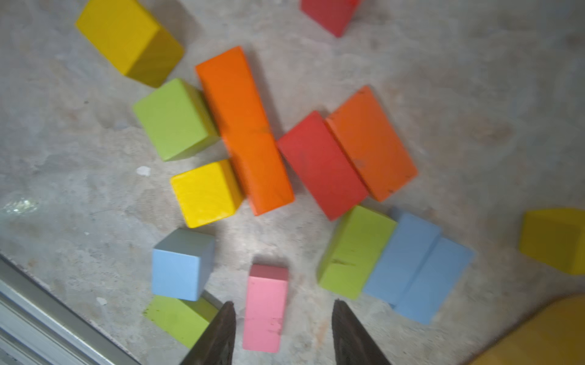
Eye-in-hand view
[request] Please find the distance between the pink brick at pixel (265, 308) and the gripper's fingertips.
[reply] That's about 63mm.
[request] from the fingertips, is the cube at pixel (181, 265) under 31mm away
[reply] nope
